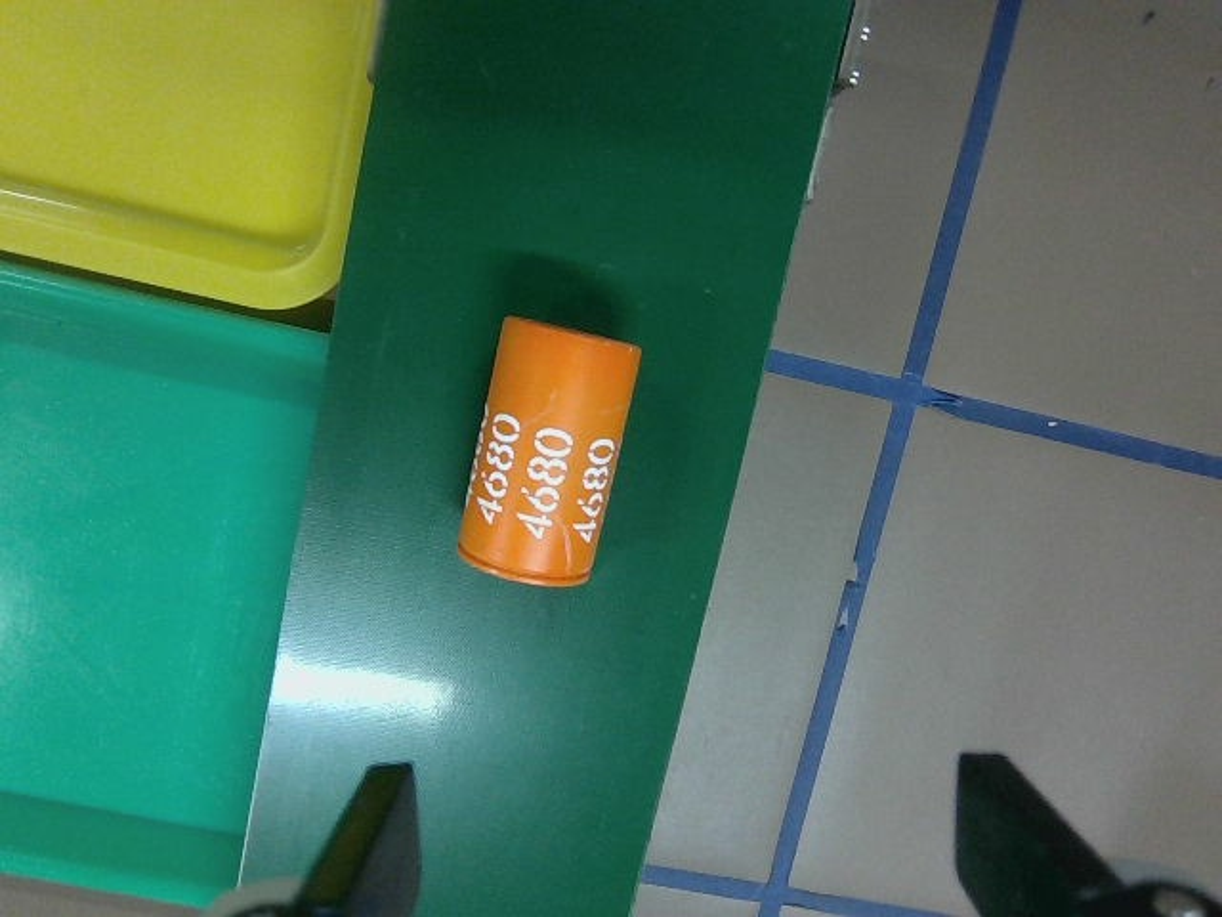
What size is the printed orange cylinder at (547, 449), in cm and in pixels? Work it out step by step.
Actual size ≈ 8.0 cm
Opposite edges: (518, 581), (574, 331)
Apparent size = √((574 - 518)² + (581 - 331)²) = 256 px
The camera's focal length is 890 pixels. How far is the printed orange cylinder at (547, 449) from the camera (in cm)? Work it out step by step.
Depth = focal length · actual size / apparent size = 890 · 8.0 / 256 = 27.8 cm
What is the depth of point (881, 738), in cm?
41.6
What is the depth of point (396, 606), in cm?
31.9
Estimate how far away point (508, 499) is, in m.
0.28
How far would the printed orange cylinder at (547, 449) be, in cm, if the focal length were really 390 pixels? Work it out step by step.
Depth = focal length · actual size / apparent size = 390 · 8.0 / 256 = 12.2 cm
